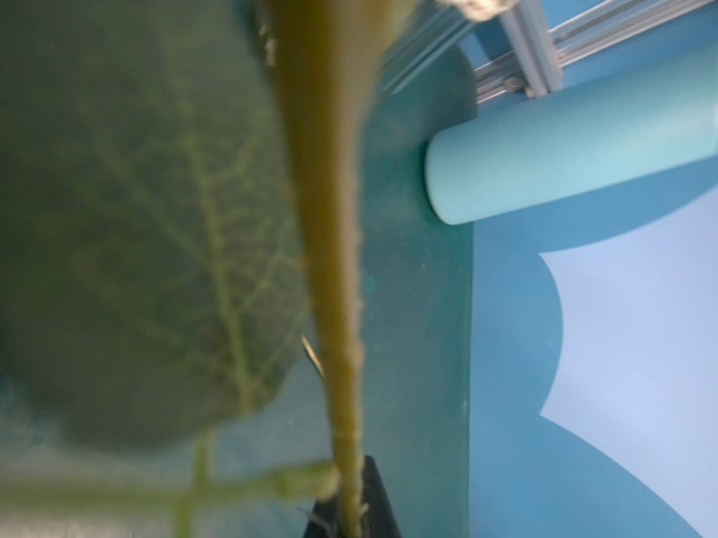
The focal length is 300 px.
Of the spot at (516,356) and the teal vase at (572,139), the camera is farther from the spot at (516,356).
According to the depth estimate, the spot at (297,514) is 20 cm from the camera.
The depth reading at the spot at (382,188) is 27 cm.
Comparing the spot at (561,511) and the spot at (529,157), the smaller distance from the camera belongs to the spot at (529,157).
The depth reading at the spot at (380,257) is 27 cm.
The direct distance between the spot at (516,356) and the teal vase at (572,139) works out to 27 cm.
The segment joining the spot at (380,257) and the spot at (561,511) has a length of 40 cm.
